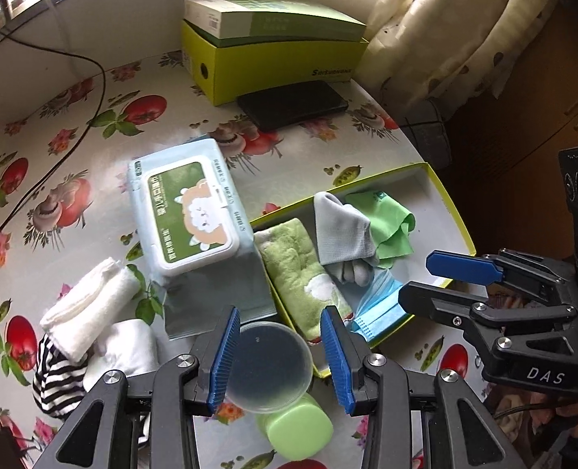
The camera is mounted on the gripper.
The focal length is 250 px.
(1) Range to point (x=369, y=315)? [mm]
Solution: 215
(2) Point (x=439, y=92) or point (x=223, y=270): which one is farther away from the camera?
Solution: point (x=439, y=92)
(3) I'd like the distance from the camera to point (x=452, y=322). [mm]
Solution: 99
